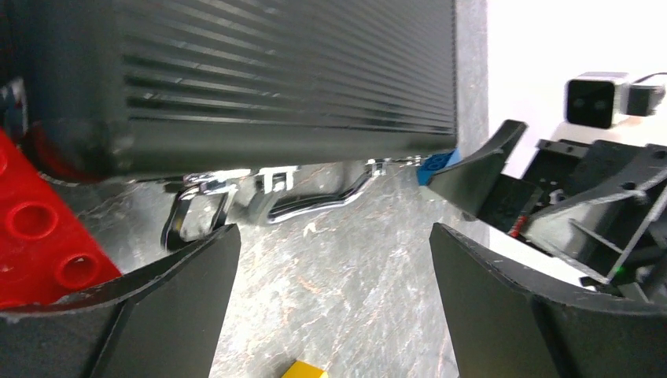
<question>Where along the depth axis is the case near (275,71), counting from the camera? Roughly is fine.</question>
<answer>123 mm</answer>
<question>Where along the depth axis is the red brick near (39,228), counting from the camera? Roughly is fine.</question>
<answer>82 mm</answer>
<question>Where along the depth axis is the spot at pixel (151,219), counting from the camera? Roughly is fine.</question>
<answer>151 mm</answer>
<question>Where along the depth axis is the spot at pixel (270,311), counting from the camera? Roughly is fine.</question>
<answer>211 mm</answer>
